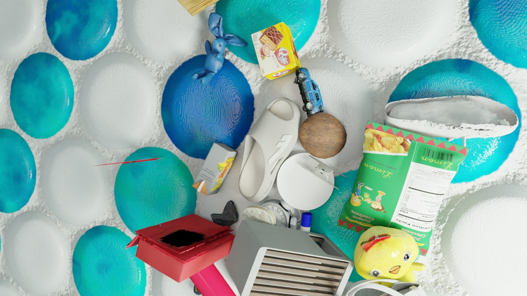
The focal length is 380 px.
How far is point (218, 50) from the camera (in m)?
0.90
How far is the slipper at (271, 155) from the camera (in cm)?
88.8
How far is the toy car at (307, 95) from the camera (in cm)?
87.1
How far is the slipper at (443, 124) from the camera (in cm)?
77.1
